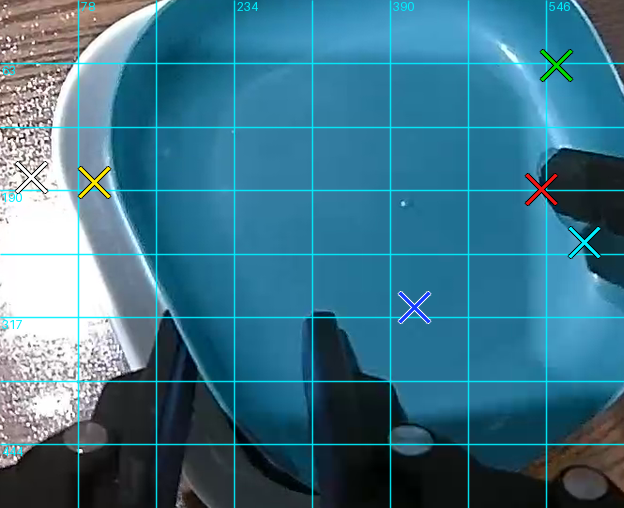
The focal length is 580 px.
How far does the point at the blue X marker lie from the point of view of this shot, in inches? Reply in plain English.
Looks like 5.5 inches.
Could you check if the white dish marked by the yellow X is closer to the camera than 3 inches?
Nope.
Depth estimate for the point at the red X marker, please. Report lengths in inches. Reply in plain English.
5.7 inches from the camera.
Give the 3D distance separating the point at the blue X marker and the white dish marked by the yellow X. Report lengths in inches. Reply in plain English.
I get 3.2 inches.
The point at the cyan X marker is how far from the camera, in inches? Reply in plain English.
Looks like 5.6 inches.
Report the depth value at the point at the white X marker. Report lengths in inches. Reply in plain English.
Depth: 6.0 inches.
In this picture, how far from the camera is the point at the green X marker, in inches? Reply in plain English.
Roughly 5.6 inches from the viewpoint.
